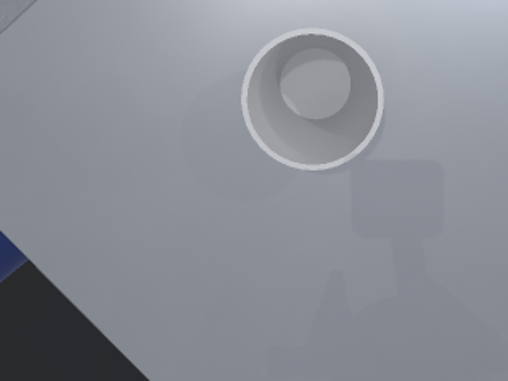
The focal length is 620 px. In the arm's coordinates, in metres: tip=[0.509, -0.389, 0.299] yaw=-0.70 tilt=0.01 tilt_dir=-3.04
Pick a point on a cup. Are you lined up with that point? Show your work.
Cup: pixel (312, 98)
Going straight down, the gripper lands at: (331, 150)
Offset right in the image ≈ -0.011 m
Offset up in the image ≈ 0.021 m
Image right, in the arm's axes = (cos(yaw), sin(yaw)) = (cos(-0.70), sin(-0.70)) = (0.765, -0.644)
Image up, in the arm's axes = (-sin(yaw), cos(yaw)) = (0.644, 0.765)
Move = offset right × image right + offset up × image up = -0.011 × (0.765, -0.644) + 0.021 × (0.644, 0.765) = (0.005, 0.023) m
Goal = tip + move = (0.509, -0.389) + (0.005, 0.023) = (0.514, -0.366) m
Length of the move = √(0.005² + 0.023²) = 0.024 m
Lined up (within 0.02 m)? 0.024 ≥ 0.02, so no
